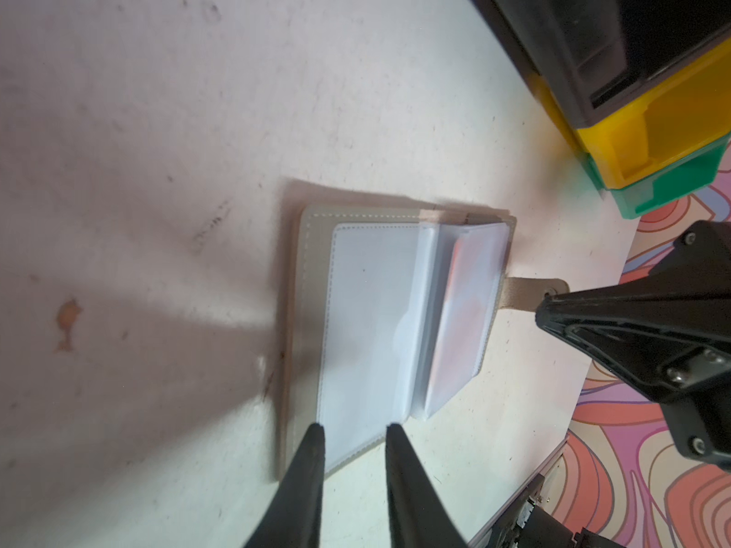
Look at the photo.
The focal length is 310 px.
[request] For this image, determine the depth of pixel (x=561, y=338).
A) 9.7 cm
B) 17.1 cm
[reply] B)
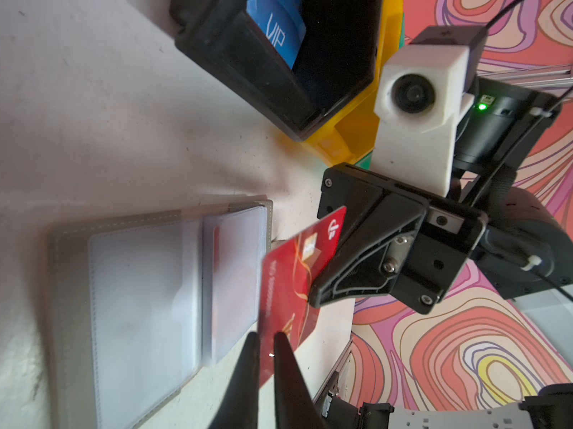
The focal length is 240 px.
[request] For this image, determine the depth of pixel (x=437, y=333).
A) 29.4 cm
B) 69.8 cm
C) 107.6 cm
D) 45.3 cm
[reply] B)
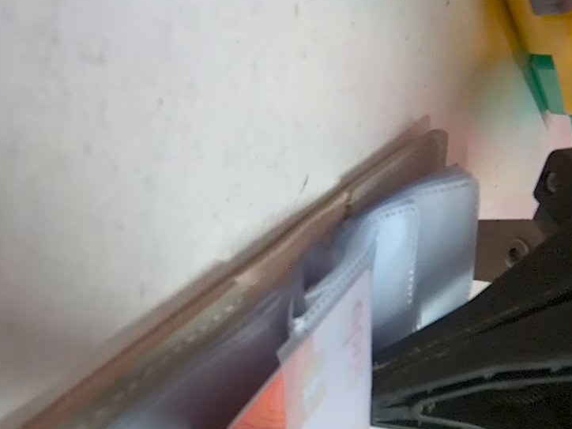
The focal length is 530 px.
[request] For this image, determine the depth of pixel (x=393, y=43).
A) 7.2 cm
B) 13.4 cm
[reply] B)
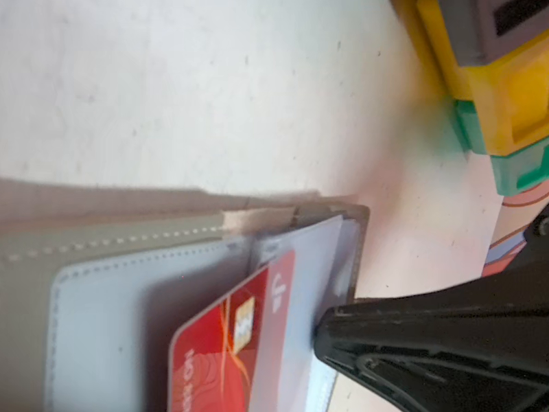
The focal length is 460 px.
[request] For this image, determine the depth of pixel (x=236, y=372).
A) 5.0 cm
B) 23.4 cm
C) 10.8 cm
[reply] C)
